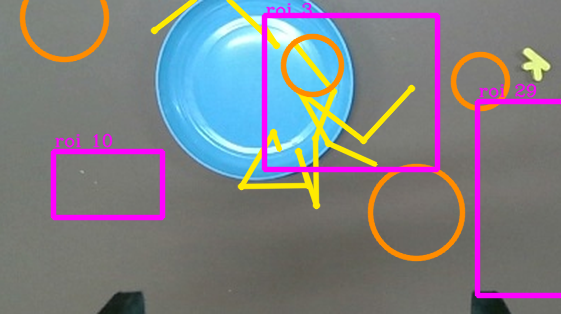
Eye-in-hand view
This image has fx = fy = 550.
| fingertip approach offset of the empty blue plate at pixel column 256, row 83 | 40.9 centimeters |
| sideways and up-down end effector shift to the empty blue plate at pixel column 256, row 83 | 8.1 centimeters to the left, 3.9 centimeters up |
